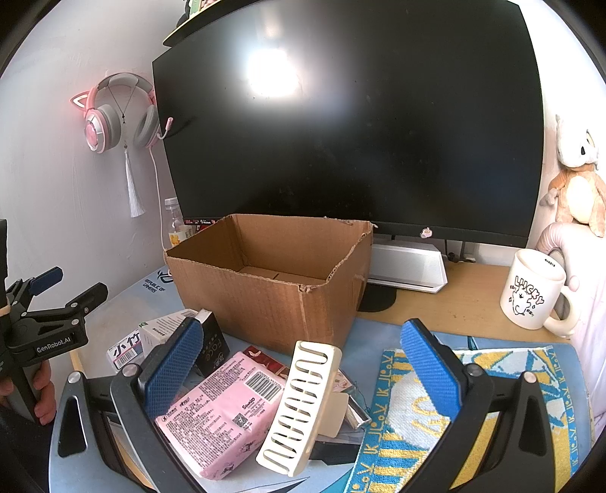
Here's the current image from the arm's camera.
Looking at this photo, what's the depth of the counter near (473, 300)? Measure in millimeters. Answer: It's roughly 279 millimeters from the lens.
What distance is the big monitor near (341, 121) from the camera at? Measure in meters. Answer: It's about 0.248 meters away.
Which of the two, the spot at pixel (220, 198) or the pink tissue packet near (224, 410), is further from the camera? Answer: the spot at pixel (220, 198)
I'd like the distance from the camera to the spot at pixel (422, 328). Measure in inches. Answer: 3.5 inches or so.
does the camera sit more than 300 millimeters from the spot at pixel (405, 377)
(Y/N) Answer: N.
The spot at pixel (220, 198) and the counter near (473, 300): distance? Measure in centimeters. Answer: Approximately 44.1 centimeters.
